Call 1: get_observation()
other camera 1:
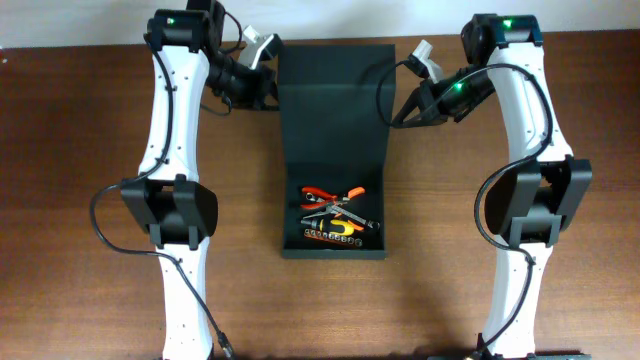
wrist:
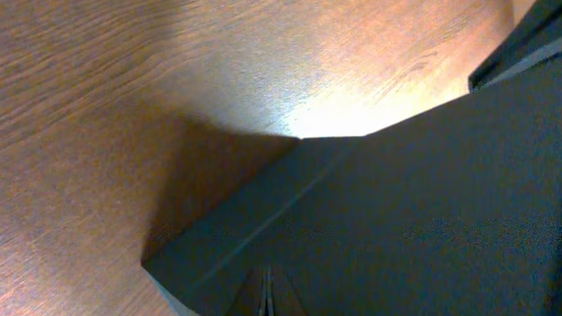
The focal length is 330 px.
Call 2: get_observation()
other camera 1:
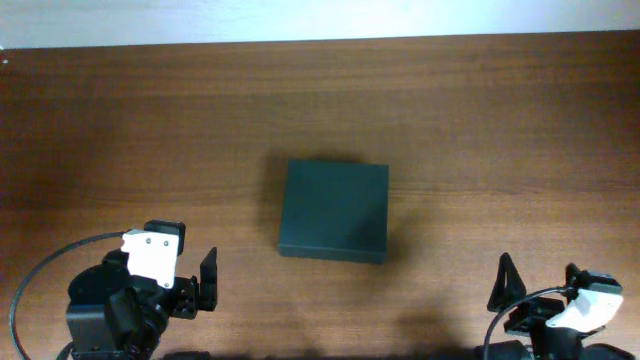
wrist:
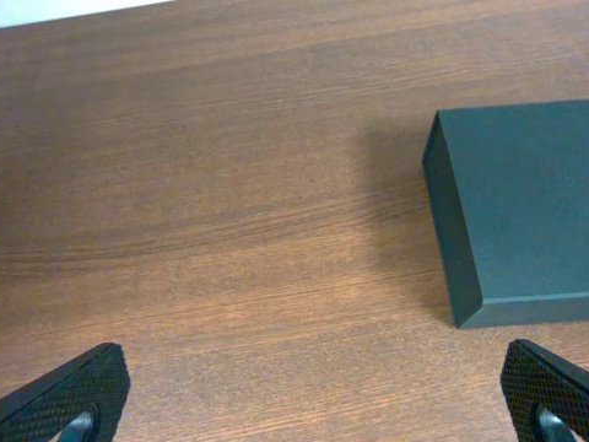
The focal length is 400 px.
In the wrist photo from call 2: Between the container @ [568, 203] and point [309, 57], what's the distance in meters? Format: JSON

{"estimate_m": 0.360}

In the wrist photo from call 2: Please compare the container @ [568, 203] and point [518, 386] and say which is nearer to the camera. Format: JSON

{"estimate": "point [518, 386]"}

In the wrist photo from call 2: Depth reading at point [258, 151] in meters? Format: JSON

{"estimate_m": 0.462}

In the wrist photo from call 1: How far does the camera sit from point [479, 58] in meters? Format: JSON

{"estimate_m": 0.655}

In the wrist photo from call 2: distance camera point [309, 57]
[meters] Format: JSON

{"estimate_m": 0.525}

